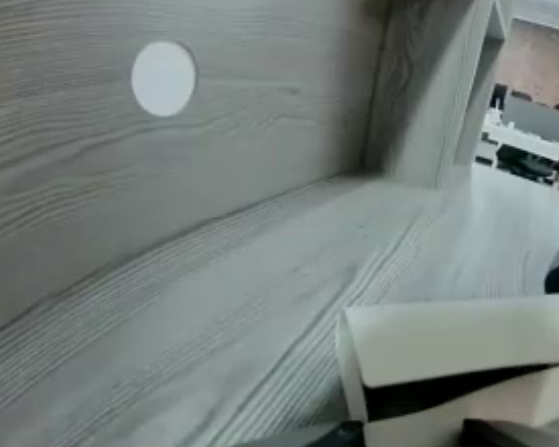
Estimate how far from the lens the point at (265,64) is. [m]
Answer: Approximately 0.274 m.
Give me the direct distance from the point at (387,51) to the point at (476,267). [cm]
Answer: Roughly 32.9 cm.
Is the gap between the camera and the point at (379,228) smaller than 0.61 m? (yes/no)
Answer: yes
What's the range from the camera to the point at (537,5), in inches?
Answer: It's about 110.1 in away.
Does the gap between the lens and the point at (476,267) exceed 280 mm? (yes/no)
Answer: no
